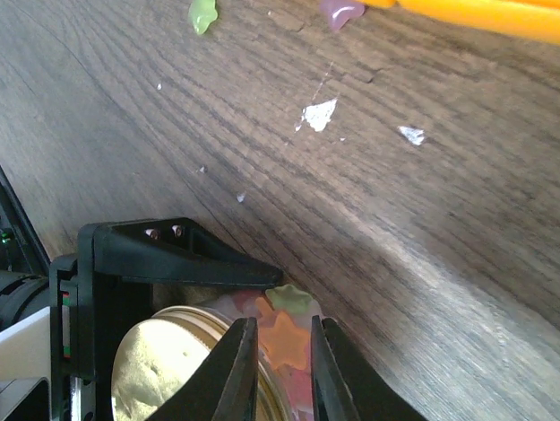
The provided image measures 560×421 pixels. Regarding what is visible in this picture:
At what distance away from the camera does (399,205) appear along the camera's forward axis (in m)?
0.135

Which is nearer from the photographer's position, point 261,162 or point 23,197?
point 261,162

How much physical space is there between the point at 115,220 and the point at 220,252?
0.125m

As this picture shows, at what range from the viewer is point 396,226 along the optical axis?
0.136 m

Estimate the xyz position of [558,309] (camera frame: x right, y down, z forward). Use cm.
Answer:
(8.6, 3.0, 10.7)

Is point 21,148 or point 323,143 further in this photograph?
point 21,148

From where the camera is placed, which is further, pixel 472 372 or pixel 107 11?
pixel 107 11

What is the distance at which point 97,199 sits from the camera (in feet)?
0.911

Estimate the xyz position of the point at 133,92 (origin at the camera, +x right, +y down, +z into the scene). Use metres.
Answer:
(-0.103, -0.082, 0.242)

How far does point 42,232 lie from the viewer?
349mm

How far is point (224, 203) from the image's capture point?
0.629 ft

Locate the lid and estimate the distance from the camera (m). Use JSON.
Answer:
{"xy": [163, 374], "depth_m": 0.120}

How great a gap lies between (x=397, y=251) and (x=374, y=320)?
3.0 centimetres

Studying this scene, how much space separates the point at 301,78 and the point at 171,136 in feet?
0.322

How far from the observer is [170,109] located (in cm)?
21.7

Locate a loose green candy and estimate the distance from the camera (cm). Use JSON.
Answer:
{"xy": [202, 13], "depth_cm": 19.0}

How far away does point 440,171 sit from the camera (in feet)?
0.412

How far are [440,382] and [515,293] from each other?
43mm

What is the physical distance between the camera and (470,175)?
120mm
